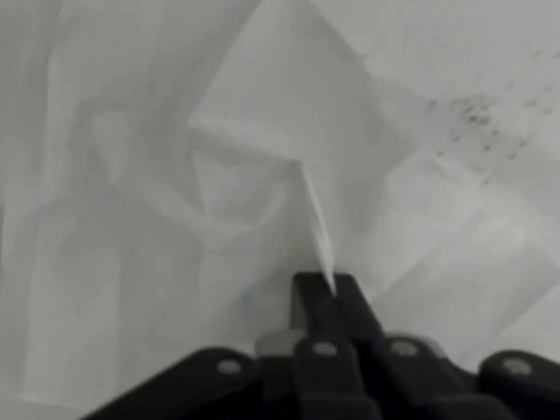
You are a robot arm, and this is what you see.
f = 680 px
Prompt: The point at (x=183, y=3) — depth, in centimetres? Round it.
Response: ~18 centimetres

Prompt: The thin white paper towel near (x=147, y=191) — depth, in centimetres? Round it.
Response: ~18 centimetres

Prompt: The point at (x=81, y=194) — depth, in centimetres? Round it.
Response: ~18 centimetres

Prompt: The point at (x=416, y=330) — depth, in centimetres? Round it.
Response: ~17 centimetres

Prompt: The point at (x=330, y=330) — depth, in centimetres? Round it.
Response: ~14 centimetres

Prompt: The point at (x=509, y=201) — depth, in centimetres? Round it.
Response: ~18 centimetres

